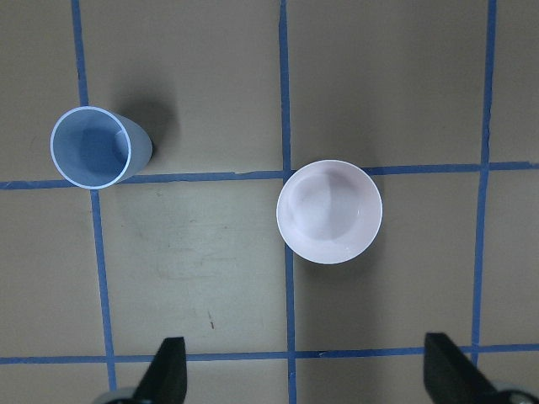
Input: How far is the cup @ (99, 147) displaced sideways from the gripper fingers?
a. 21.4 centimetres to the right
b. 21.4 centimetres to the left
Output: b
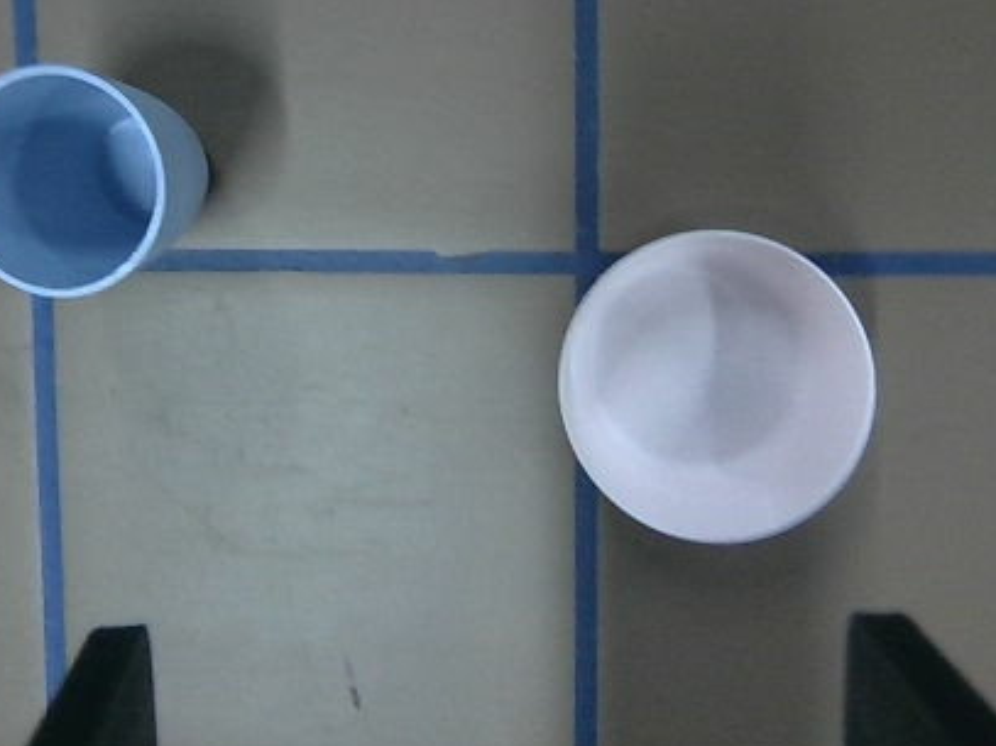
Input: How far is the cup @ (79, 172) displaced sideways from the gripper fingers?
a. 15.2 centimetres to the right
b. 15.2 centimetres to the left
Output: b
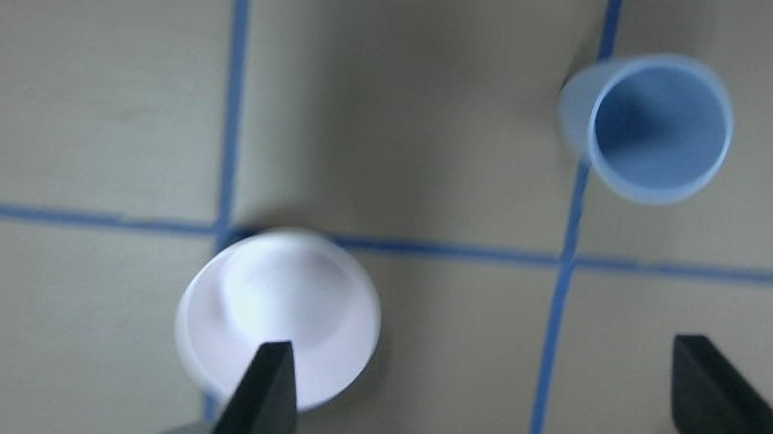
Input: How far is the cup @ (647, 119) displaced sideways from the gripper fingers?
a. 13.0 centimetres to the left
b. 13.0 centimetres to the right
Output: b
